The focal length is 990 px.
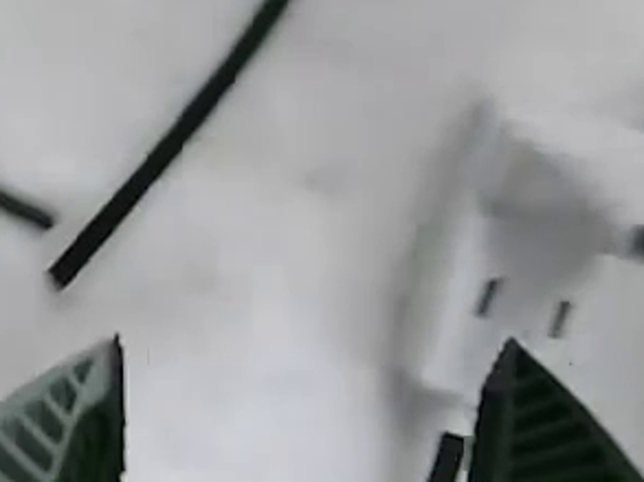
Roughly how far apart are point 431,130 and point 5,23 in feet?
0.25

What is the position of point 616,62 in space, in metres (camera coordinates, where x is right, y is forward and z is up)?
(0.048, 0.172, 0.030)

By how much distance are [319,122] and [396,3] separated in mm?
24

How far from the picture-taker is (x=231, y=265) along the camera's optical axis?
179 millimetres

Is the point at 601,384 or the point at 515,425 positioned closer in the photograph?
the point at 515,425

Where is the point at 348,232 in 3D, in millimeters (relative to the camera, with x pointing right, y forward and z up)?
(5, 178, 2)

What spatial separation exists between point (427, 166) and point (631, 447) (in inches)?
2.46

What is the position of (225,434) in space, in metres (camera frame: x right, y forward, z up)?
(-0.018, 0.187, -0.036)

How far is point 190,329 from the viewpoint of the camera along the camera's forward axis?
18.2 centimetres

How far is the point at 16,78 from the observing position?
17.0cm

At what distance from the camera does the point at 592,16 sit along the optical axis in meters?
0.17

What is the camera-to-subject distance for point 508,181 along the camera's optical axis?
0.16 metres

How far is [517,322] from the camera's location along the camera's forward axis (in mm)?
164

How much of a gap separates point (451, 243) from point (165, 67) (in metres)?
0.06

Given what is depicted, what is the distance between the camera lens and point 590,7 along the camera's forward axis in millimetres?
170

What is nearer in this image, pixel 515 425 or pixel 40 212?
pixel 515 425

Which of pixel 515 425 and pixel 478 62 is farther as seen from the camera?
pixel 478 62

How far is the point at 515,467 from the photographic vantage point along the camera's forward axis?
0.10 m

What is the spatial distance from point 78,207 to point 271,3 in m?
0.05

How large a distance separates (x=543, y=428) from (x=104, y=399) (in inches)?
1.86

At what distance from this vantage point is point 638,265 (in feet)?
0.59
